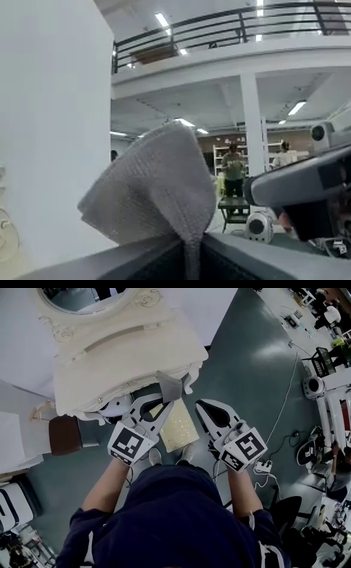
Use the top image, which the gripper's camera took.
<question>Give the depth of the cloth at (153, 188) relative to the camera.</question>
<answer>It's about 0.3 feet away.</answer>
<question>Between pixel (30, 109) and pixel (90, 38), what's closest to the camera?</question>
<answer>Pixel (30, 109) is closest.</answer>
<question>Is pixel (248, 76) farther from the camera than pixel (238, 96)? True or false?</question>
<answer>false</answer>
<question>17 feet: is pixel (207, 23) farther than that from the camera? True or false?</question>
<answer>false</answer>
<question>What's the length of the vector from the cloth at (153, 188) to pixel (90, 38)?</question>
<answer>3.7 feet</answer>
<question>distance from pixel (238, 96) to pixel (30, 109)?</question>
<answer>About 12.5 feet apart.</answer>
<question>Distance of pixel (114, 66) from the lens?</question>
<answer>That's 11.5 feet.</answer>
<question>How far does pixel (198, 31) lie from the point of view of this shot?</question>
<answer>It's roughly 9.8 feet from the lens.</answer>
